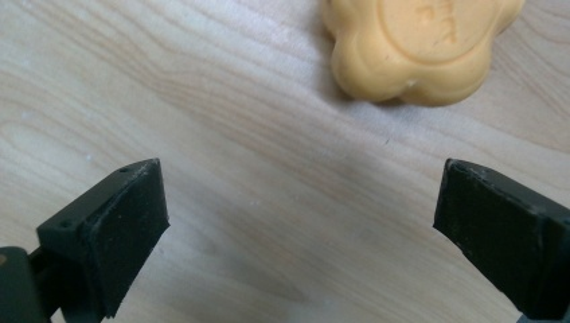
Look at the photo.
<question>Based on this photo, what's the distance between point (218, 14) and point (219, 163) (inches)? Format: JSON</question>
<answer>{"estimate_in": 2.4}</answer>
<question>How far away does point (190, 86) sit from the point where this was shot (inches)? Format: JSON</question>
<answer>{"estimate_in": 4.8}</answer>
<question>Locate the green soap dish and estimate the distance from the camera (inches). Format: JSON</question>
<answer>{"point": null, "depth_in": null}</answer>
